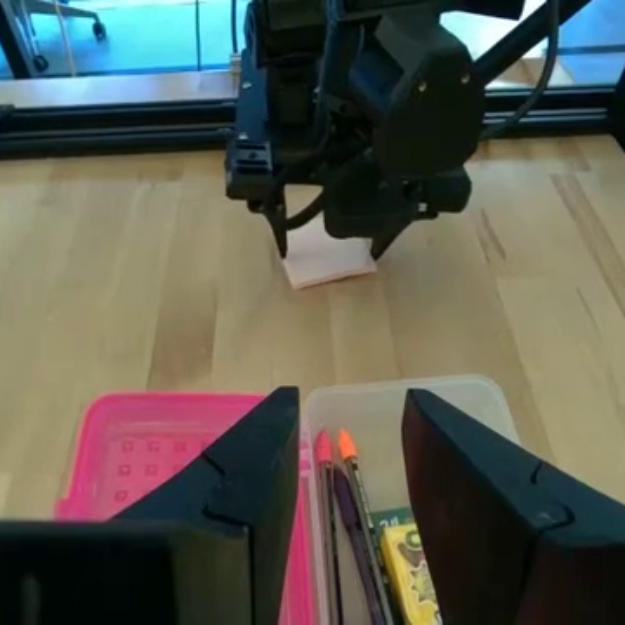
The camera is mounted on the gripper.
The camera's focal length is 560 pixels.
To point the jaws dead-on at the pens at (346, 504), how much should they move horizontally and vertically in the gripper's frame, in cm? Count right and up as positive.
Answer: [1.7, -17.2]
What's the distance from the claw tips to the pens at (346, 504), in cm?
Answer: 25.8
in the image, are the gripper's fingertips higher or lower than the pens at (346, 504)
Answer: higher
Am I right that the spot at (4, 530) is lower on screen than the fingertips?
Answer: yes
